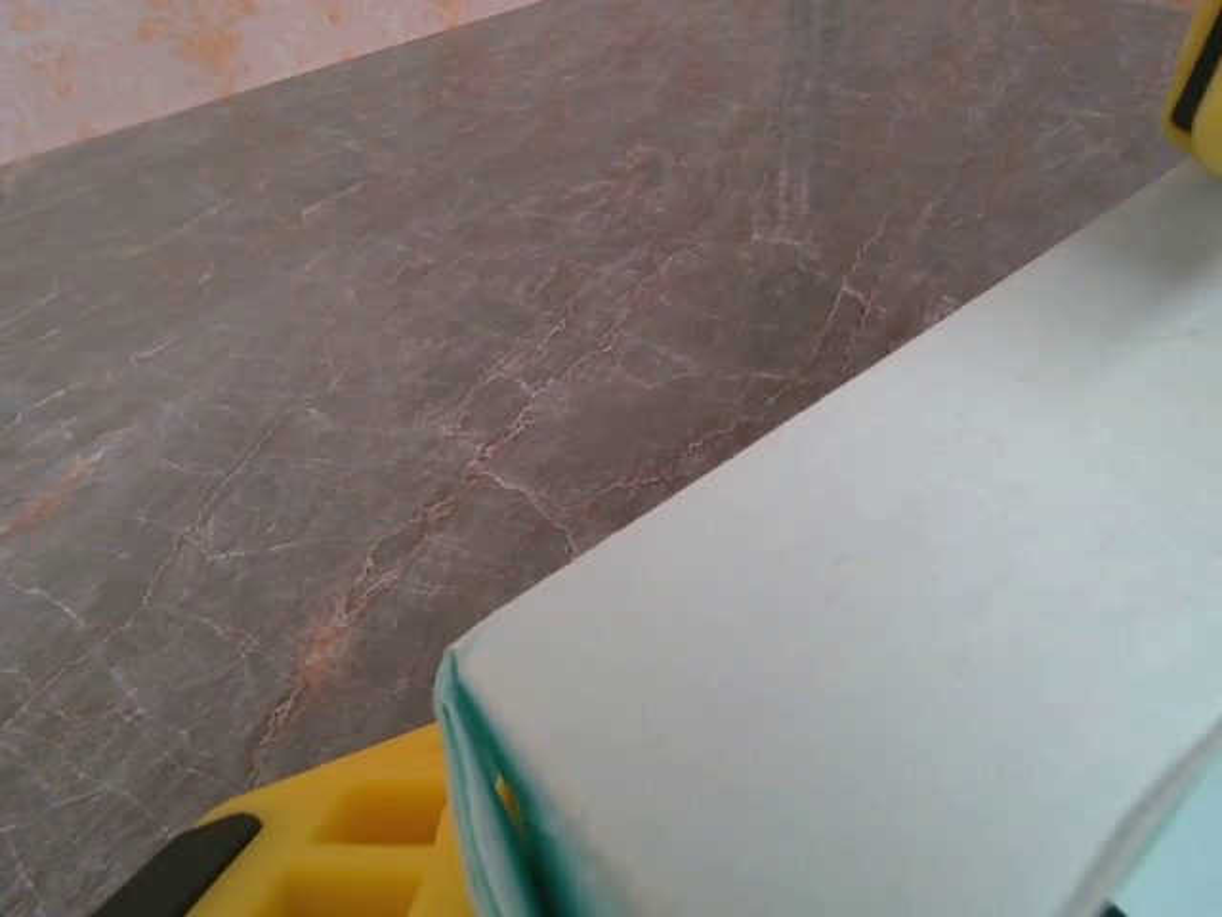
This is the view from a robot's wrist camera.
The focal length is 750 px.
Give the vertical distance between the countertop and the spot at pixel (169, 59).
2.2 cm
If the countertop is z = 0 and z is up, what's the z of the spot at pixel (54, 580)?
0.0 cm
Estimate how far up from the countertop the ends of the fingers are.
5.7 cm
